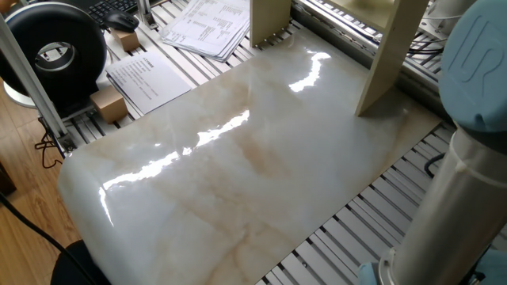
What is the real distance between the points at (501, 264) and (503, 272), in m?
0.012
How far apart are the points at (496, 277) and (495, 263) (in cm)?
2.4
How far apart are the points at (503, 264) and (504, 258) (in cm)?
1.0
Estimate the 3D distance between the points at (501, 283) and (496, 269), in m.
0.020
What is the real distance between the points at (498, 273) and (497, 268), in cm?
0.7
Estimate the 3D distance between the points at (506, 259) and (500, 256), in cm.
0.9
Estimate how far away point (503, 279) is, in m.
0.534
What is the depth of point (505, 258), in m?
0.556
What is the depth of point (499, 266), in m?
0.547
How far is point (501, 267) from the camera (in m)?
0.545
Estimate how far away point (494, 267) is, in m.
0.544
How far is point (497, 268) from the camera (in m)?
0.544
